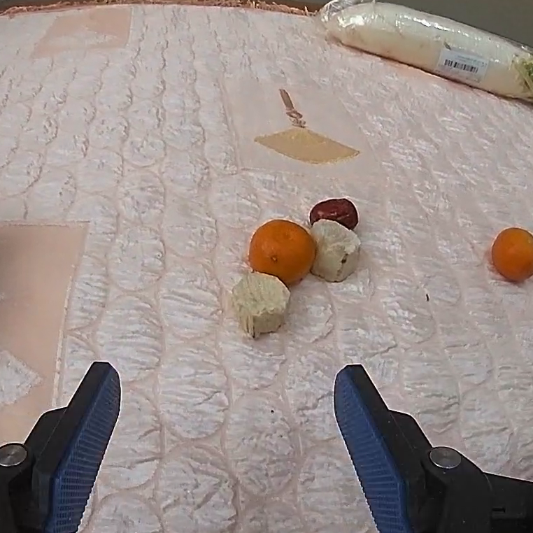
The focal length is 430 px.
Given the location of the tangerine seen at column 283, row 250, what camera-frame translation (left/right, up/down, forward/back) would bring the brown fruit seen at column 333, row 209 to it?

Left: 33 mm; down: 25 mm; back: 31 mm.

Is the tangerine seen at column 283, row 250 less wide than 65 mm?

Yes.

